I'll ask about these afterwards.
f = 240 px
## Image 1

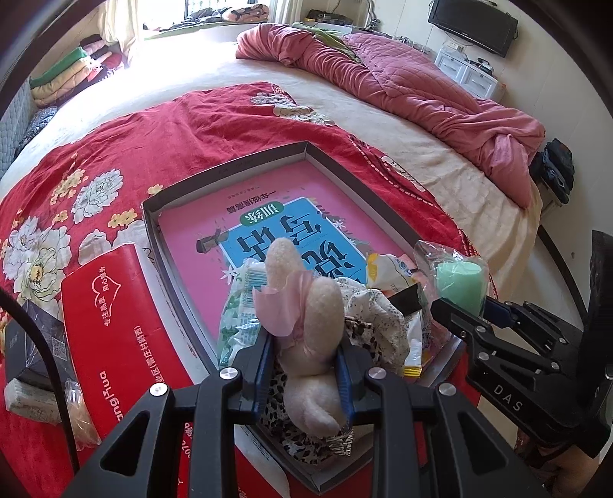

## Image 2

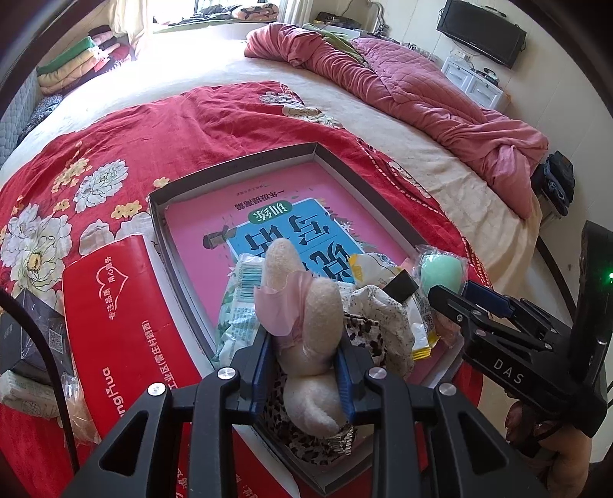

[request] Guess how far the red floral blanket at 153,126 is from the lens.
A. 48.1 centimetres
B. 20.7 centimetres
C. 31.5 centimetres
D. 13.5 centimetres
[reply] C
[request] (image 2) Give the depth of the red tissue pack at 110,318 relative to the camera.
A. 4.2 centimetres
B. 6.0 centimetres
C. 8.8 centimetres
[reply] C
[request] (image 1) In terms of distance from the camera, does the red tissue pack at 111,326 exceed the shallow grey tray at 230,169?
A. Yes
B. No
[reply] B
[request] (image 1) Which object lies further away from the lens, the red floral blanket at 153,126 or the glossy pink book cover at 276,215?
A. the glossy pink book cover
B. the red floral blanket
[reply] B
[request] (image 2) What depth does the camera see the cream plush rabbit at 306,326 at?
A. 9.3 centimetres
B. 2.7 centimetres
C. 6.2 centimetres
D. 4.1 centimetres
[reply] A
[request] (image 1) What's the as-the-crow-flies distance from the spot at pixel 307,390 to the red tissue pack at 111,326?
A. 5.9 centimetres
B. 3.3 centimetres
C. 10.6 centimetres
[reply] C
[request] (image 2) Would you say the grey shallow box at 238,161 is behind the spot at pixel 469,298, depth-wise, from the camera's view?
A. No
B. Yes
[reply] B
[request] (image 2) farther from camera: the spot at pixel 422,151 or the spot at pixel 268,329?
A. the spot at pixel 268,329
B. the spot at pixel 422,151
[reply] B
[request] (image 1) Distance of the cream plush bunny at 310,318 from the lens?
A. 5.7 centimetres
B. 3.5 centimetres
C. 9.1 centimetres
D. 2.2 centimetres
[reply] C
